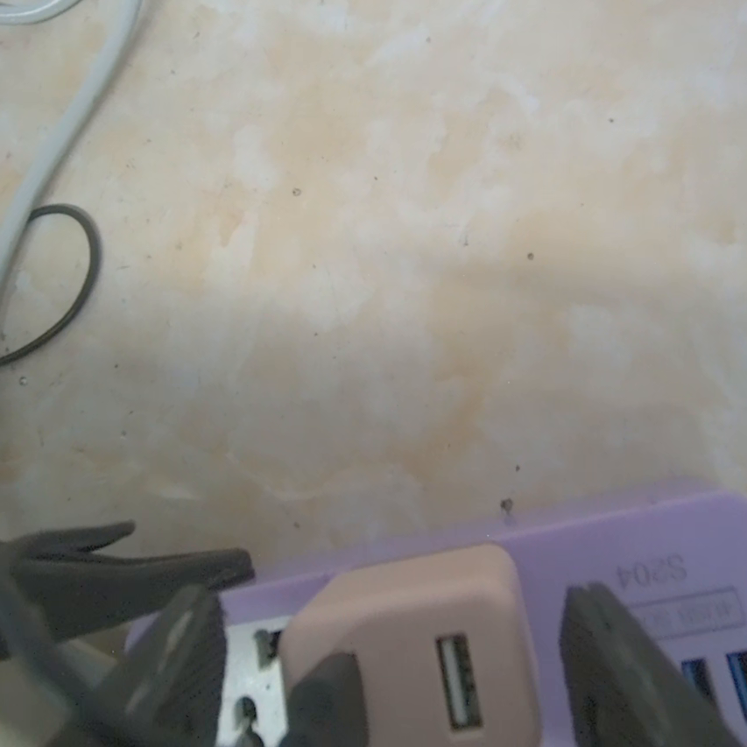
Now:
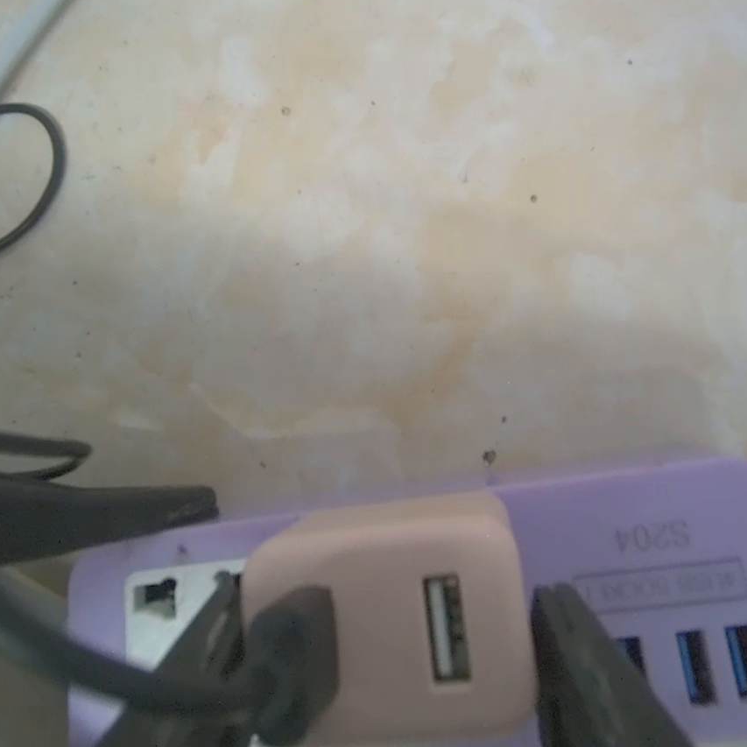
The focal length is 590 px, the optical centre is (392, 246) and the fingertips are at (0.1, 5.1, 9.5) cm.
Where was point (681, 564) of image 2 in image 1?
[680, 596]
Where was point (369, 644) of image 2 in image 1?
[398, 701]
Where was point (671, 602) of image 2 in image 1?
[673, 634]
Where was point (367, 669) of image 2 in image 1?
[397, 723]
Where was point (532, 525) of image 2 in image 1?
[538, 570]
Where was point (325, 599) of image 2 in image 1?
[352, 663]
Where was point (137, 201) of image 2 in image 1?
[167, 286]
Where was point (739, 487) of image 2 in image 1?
[729, 519]
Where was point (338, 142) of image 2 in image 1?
[346, 217]
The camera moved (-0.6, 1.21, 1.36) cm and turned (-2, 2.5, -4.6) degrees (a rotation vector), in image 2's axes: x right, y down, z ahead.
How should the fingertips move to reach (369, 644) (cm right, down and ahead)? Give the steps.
Same point in image 1: (398, 701)
Lens distortion: small, but non-square pixels can throw off triangulation
Depth by eye: about 8.1 cm
Right of the camera: about -0.3 cm
Down from the camera: about 5.1 cm
From the fingertips = (right, down, depth) - fingertips = (-0.3, 5.1, 8.1) - (0.1, 5.1, 9.5) = (-0.4, 0.0, -1.4) cm
If I closed now, would that point be between the fingertips? yes
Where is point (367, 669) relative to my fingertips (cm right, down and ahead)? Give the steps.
Same point in image 1: (397, 723)
Lens distortion: small, but non-square pixels can throw off triangulation
Depth by eye: about 8.0 cm
Right of the camera: about -0.3 cm
Down from the camera: about 5.4 cm
From the fingertips = (right, down, depth) - fingertips = (-0.3, 5.4, 8.0) - (0.1, 5.1, 9.5) = (-0.4, 0.3, -1.5) cm
If I closed now, would that point be between the fingertips? yes
